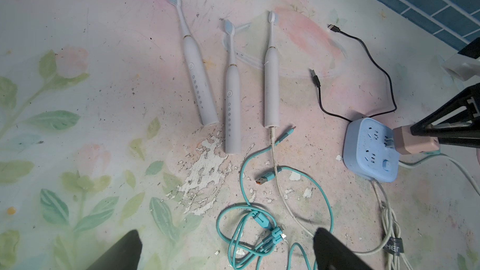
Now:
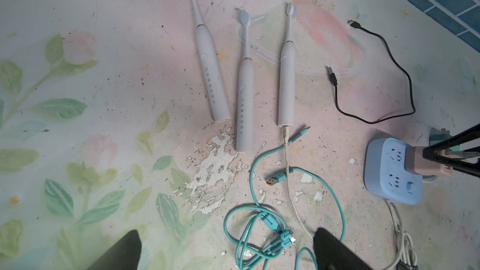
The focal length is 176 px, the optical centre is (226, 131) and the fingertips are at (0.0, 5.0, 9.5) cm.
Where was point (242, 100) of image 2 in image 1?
[229, 104]
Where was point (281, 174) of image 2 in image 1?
[270, 173]
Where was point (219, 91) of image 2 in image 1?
[206, 97]
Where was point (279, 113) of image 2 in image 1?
[265, 115]
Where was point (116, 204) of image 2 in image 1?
[110, 209]
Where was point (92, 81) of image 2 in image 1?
[84, 93]
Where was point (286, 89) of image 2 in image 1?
[270, 92]
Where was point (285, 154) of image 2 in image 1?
[272, 154]
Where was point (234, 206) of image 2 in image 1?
[226, 207]
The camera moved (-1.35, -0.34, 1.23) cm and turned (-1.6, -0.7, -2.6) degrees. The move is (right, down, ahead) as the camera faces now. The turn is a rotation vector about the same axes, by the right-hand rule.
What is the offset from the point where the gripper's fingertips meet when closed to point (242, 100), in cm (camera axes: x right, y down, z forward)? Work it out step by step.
Match in image 1: (229, 104)
Lens distortion: small
With the camera's turn undone = (229, 104) rotated by (1.6, 0.7, 2.6) degrees = (233, 99)
Shift in x = 233 - 242 = -9 px, too small to triangulate
Depth ≈ 25.8 cm
Right of the camera ≈ 2.3 cm
Down from the camera ≈ -4.3 cm
Offset = (right, down, depth) - fingertips = (2.3, -4.3, 25.8) - (0.0, 5.0, 9.5) = (2.3, -9.3, 16.3) cm
If I closed now, would that point be between the fingertips? no
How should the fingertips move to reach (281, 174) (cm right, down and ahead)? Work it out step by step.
Match in image 1: (270, 173)
Lens distortion: small
With the camera's turn undone = (270, 173) rotated by (1.6, 0.7, 2.6) degrees = (270, 170)
Shift in x = 270 - 281 = -11 px
Pixels from centre = 270 - 226 = 44 px
Depth = (focal length · move right - pixels from centre · move ahead) / shift = (176 · (-1.35) - 44 · 1.23) / (-11) = (-237.6 - 54.12) / (-11) = -291.72 / (-11) = 26.5 cm
Right of the camera ≈ 8.3 cm
Down from the camera ≈ 6.1 cm
Offset = (right, down, depth) - fingertips = (8.3, 6.1, 26.5) - (0.0, 5.0, 9.5) = (8.3, 1.1, 17.0) cm
If I closed now, would that point be between the fingertips? no
